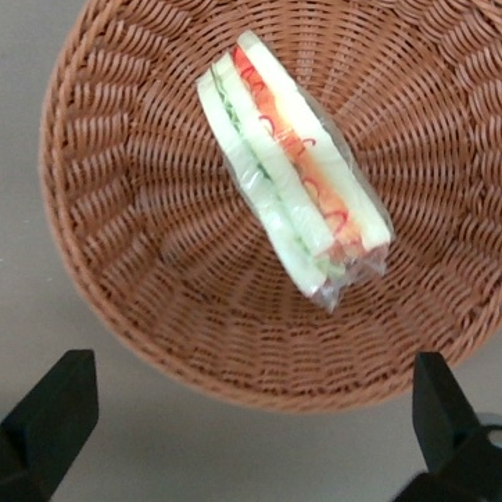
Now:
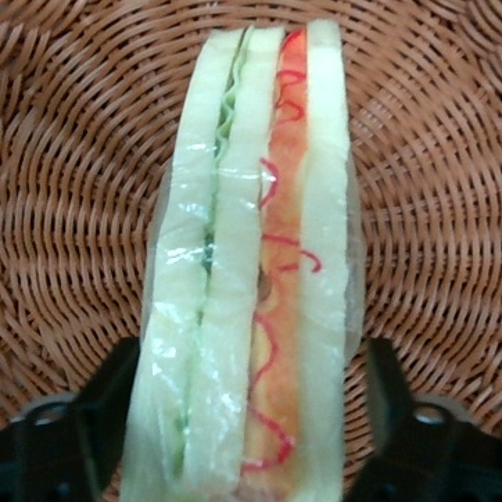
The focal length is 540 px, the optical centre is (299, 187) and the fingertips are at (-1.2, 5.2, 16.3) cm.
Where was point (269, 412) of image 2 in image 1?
[330, 209]
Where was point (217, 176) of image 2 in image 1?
[245, 140]
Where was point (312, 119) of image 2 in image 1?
[268, 83]
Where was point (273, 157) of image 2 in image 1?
[263, 112]
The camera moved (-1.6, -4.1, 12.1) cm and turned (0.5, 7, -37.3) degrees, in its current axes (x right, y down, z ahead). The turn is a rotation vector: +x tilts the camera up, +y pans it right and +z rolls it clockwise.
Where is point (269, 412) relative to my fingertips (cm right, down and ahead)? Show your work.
Same point in image 1: (330, 209)
Lens distortion: small
With the camera's turn undone = (330, 209) rotated by (-0.5, -7, 37.3) degrees = (247, 207)
Disparity in y = 207 − 412 = -205 px
Pixels from centre = 207 − 187 = 20 px
Depth = (focal length × move down − pixels from centre × move ahead) ÷ disparity = (540 × (-4.1) − 20 × 12.1) ÷ (-205) = (-2214 − 242) ÷ (-205) = -2456 ÷ (-205) = 12.0 cm
Right of the camera = (x − centre x) × depth ÷ focal length = (269 − 299) × 12.0 ÷ 540 = -0.7 cm
Down from the camera = (y − centre y) × depth ÷ focal length = (412 − 187) × 12.0 ÷ 540 = 5.0 cm
Offset = (right, down, depth) − fingertips = (-0.7, 5.0, 12.0) − (-1.2, 5.2, 16.3) = (0.5, -0.2, -4.3) cm
Between the fingers? maybe
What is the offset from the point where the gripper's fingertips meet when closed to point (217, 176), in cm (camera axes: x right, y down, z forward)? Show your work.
Same point in image 1: (245, 140)
Lens distortion: small
With the camera's turn undone = (245, 140) rotated by (-0.5, -7, 37.3) degrees = (221, 99)
Disparity in y = 99 − 176 = -77 px
Pixels from centre = 99 − 187 = -88 px
Depth = (focal length × move down − pixels from centre × move ahead) ÷ disparity = (540 × (-4.1) − (-88) × 12.1) ÷ (-77) = (-2214 − (-1064.8)) ÷ (-77) = -1149.2 ÷ (-77) = 14.9 cm
Right of the camera = (x − centre x) × depth ÷ focal length = (217 − 299) × 14.9 ÷ 540 = -2.3 cm
Down from the camera = (y − centre y) × depth ÷ focal length = (176 − 187) × 14.9 ÷ 540 = -0.3 cm
Offset = (right, down, depth) − fingertips = (-2.3, -0.3, 14.9) − (-1.2, 5.2, 16.3) = (-1.1, -5.5, -1.4) cm
Between the fingers? no
